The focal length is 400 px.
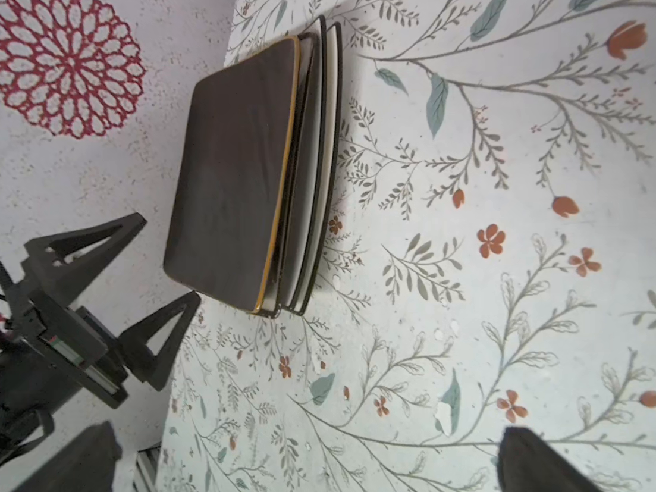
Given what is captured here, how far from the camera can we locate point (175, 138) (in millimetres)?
564

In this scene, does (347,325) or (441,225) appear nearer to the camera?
(441,225)

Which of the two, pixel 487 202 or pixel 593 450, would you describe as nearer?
pixel 593 450

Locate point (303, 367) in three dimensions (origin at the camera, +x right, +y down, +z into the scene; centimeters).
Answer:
(-2.1, 9.4, 33.6)

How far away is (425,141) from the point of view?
26.3 cm

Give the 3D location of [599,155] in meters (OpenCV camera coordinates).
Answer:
(0.126, -0.040, 0.190)

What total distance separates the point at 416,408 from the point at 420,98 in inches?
7.35

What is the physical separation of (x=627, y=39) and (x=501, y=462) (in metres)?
0.187

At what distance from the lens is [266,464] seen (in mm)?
361

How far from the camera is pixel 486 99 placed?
0.766ft

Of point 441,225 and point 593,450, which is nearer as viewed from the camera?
point 593,450

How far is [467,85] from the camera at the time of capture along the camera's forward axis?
243 mm

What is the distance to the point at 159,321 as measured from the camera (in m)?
0.364

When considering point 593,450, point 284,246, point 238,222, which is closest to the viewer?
point 593,450

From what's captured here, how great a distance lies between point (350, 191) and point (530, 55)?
14.5cm

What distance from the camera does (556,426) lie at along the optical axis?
0.195m

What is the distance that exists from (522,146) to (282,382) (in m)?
0.257

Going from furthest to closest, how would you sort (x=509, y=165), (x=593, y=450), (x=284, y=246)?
(x=284, y=246) > (x=509, y=165) > (x=593, y=450)

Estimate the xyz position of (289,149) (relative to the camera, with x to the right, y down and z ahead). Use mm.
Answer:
(-29, -69, 296)

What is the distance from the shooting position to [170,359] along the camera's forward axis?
33.4 centimetres

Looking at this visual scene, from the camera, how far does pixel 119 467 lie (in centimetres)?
59.5

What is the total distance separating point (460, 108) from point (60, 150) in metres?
0.474

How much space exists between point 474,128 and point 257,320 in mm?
259
